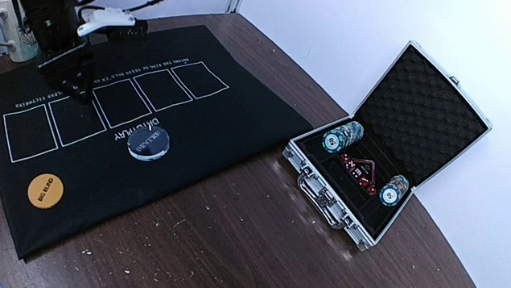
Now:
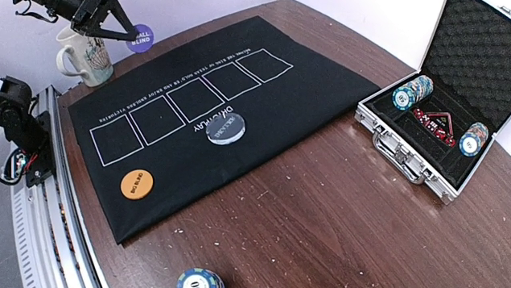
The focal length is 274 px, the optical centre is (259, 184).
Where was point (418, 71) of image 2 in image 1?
[351, 116]
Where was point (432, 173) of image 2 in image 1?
[353, 222]
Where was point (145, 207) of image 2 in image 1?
[52, 220]
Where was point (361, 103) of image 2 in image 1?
[293, 141]
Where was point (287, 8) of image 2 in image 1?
[234, 24]
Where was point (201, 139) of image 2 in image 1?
[121, 150]
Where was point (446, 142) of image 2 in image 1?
[367, 190]
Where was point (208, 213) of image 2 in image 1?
[119, 236]
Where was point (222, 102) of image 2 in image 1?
[149, 111]
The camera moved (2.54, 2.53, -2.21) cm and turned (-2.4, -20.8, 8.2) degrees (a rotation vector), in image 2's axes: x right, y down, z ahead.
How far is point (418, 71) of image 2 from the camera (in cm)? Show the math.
In image 1: (351, 116)
Lens distortion: too large to triangulate
Depth by eye ≈ 45.0 cm
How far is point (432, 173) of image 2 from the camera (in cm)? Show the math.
In image 1: (353, 222)
Lens distortion: too large to triangulate
Depth by eye ≈ 32.7 cm
